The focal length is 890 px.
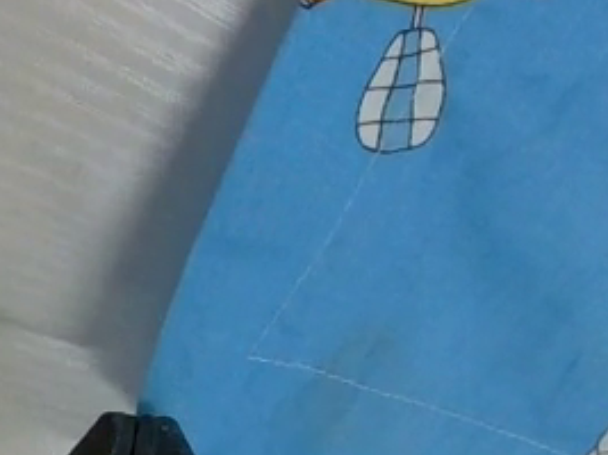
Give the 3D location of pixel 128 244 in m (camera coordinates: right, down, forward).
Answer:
(-0.029, 0.003, 0.146)

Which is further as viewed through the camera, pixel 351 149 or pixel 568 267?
pixel 568 267

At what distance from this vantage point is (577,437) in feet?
0.656

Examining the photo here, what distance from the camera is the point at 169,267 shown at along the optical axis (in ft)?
0.495

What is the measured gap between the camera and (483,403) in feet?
0.606

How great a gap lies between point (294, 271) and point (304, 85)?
0.032 metres

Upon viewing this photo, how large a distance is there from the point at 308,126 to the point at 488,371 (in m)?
0.067

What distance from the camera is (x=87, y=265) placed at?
0.146m

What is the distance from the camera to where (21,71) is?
129 millimetres

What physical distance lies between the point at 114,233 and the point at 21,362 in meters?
0.029

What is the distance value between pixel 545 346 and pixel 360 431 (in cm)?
4.0

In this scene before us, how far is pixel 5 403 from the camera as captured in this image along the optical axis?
5.97 inches

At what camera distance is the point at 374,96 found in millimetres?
148

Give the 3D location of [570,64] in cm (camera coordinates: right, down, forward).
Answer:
(4.3, -2.6, 15.9)

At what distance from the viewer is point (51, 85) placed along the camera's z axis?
5.16 inches

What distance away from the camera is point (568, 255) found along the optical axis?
0.575ft

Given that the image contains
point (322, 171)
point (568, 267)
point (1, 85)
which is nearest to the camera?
point (1, 85)

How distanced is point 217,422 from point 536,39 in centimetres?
8.6

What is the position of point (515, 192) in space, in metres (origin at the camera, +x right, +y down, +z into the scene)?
(0.036, -0.006, 0.165)

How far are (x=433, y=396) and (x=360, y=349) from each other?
2.2 centimetres

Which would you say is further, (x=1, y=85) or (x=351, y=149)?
(x=351, y=149)

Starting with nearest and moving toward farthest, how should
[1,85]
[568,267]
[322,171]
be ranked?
[1,85], [322,171], [568,267]
